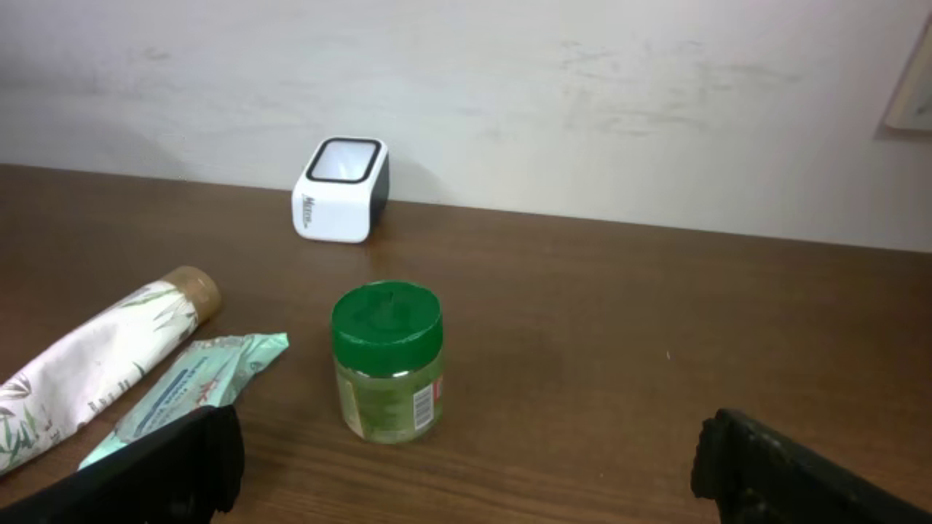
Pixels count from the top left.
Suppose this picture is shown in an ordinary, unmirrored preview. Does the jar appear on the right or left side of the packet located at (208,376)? right
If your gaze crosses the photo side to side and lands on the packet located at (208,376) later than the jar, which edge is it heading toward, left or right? left
